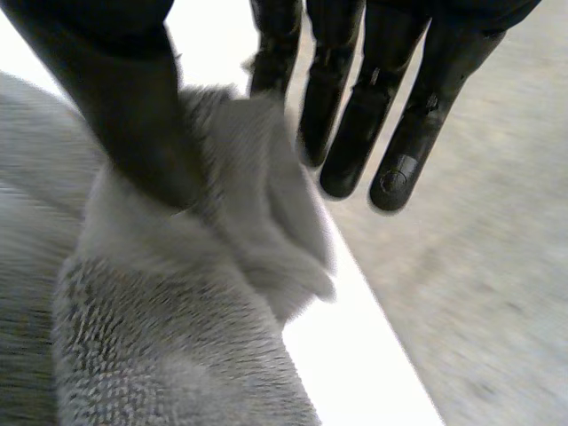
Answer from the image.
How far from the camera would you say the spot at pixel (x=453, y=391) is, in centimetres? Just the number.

49

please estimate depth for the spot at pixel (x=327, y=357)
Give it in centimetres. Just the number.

35

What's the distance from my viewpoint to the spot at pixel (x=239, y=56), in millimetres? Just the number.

799

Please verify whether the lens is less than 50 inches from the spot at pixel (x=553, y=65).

Yes.

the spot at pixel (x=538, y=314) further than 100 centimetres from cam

No.

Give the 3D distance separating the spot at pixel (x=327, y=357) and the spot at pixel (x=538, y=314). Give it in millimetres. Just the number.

315

